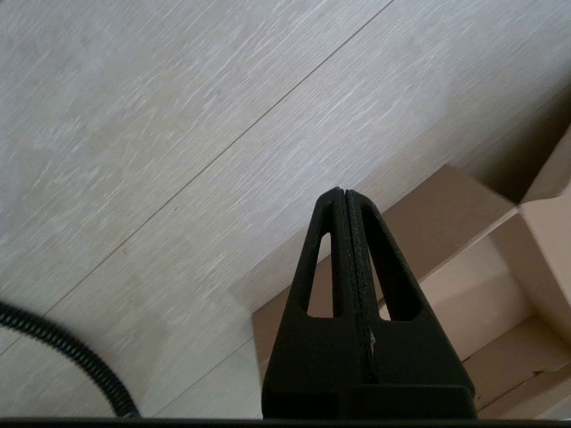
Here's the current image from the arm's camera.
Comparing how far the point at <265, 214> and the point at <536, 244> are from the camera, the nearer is the point at <536, 244>.
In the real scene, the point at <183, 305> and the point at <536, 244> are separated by 0.38 m, point to point.
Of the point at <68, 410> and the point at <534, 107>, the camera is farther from the point at <68, 410>.
